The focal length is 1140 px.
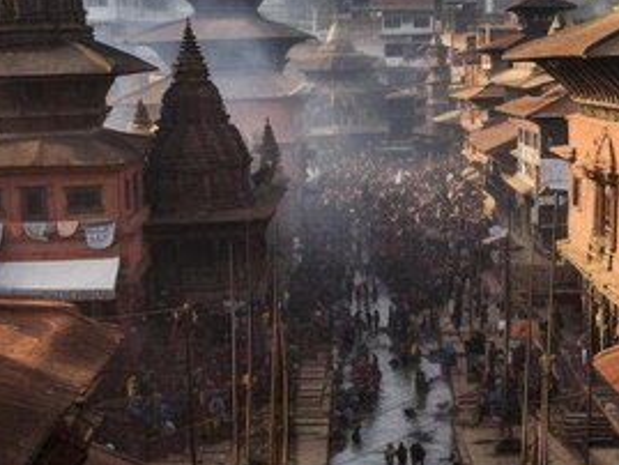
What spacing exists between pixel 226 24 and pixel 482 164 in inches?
581

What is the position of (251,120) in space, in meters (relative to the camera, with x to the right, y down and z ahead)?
(-2.75, -5.39, 55.84)

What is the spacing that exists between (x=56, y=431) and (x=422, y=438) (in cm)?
1601

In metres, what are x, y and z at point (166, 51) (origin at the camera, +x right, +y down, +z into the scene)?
(-7.41, -9.42, 60.74)

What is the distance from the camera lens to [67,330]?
16063mm

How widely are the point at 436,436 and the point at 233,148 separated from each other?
10.9 meters

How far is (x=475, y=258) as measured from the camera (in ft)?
142

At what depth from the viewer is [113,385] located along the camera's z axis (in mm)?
28570

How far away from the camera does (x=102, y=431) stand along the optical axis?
1031 inches

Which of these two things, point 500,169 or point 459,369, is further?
point 500,169

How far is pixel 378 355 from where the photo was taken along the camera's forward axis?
3654 centimetres

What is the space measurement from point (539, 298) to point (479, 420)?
30.4 feet

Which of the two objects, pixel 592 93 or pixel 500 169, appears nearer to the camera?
pixel 592 93

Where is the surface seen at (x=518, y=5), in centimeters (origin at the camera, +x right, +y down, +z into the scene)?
(963, -1040, 5232)

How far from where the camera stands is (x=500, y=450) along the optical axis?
26346 millimetres

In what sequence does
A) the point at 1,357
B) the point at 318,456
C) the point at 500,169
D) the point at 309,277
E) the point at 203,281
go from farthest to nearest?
the point at 500,169
the point at 309,277
the point at 203,281
the point at 318,456
the point at 1,357

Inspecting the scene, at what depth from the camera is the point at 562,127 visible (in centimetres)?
4050

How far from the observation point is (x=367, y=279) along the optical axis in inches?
1798

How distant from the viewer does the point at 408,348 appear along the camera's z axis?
34.9m

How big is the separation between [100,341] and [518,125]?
34.1 metres

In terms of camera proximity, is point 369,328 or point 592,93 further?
point 369,328

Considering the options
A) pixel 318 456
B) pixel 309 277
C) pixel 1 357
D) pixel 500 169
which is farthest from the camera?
pixel 500 169

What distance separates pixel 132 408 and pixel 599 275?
493 inches
